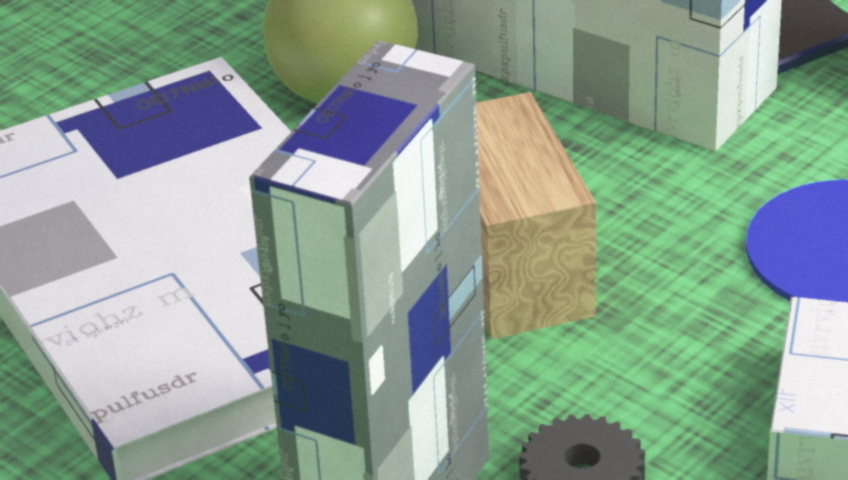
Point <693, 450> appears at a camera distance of 0.92 m.
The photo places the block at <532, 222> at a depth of 0.95 m.
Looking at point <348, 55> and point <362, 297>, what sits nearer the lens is point <362, 297>.
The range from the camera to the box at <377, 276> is 0.78 m.
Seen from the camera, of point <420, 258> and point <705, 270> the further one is point <705, 270>.
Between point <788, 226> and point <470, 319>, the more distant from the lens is point <788, 226>.
